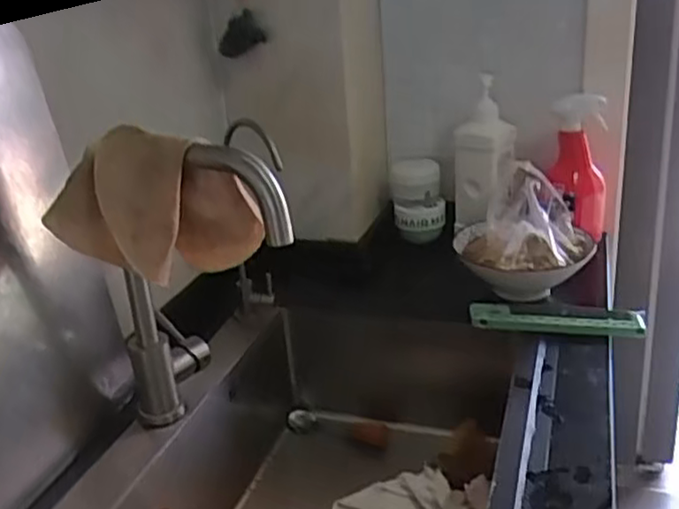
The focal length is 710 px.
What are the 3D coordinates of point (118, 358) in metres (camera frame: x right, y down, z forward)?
(-0.254, 0.120, 0.817)

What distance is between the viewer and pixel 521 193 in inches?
42.26

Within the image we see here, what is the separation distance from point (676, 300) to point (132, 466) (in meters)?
1.47

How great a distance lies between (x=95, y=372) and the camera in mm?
802

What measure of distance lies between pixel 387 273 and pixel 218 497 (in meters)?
0.47

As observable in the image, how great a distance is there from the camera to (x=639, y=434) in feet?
5.48

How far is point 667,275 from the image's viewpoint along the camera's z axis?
1798 mm

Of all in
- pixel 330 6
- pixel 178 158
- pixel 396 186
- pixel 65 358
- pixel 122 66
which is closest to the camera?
pixel 178 158

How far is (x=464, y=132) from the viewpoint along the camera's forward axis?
3.464 feet

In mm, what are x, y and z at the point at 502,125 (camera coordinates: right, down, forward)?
(250, -197, 1086)

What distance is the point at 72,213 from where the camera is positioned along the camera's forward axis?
67.4cm

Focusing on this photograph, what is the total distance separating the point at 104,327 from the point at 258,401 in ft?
1.17

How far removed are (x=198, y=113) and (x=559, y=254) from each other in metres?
0.54

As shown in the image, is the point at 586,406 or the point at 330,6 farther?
the point at 330,6

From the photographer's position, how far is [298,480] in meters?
1.06

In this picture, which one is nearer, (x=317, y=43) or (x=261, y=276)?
(x=261, y=276)

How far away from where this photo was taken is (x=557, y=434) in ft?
2.44

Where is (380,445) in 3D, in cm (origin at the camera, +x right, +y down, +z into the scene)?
(5.9, 27.2, 100.9)

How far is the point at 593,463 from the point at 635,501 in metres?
1.01

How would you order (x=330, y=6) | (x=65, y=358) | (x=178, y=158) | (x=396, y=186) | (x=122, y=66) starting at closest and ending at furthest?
(x=178, y=158) < (x=65, y=358) < (x=122, y=66) < (x=330, y=6) < (x=396, y=186)

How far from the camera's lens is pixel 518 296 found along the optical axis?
98.4cm

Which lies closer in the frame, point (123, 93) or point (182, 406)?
point (182, 406)

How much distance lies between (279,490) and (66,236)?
57.6 centimetres
